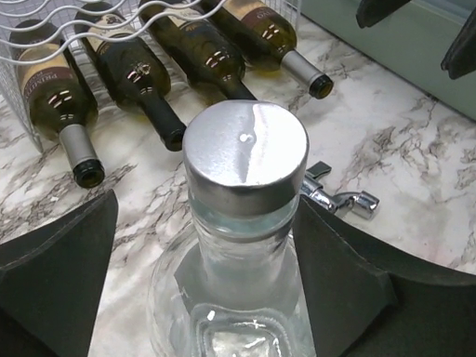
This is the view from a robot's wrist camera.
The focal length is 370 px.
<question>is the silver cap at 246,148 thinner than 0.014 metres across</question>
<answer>No</answer>
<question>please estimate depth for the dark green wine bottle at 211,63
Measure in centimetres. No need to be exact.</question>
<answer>Approx. 43 centimetres</answer>
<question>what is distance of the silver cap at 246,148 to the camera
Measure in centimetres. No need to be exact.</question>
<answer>Approx. 9 centimetres</answer>
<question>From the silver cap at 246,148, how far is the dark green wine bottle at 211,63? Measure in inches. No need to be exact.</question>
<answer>Approx. 14 inches</answer>
